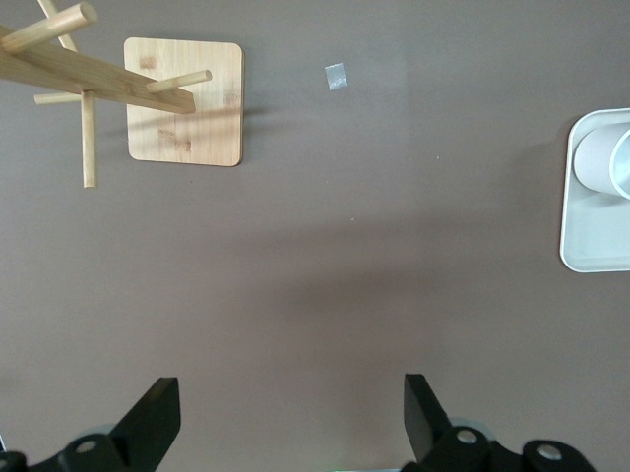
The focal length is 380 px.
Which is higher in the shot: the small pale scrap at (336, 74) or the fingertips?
In the shot, the small pale scrap at (336, 74) appears higher than the fingertips.
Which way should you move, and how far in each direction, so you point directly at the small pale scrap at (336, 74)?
Shift 3.4 cm right and 25.1 cm up.
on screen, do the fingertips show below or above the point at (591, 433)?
In the 2D image, the fingertips are above the point at (591, 433).
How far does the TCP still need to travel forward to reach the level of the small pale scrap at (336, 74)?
The small pale scrap at (336, 74) is 36.2 cm ahead.
